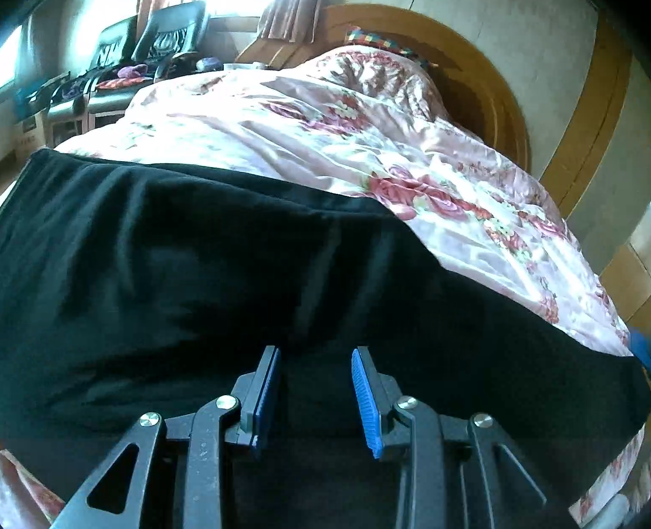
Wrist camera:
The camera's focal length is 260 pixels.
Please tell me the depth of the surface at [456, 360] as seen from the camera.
Approximately 13.4 centimeters.
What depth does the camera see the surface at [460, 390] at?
Approximately 12.3 centimeters.
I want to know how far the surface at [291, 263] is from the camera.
Approximately 14.0 centimeters.
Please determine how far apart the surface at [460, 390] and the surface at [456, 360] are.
Approximately 1.9 centimeters.
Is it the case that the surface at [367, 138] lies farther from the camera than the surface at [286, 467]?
Yes.
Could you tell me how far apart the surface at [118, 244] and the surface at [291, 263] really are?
Approximately 10.0 centimeters.
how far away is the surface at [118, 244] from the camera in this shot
Approximately 10.9 centimeters.
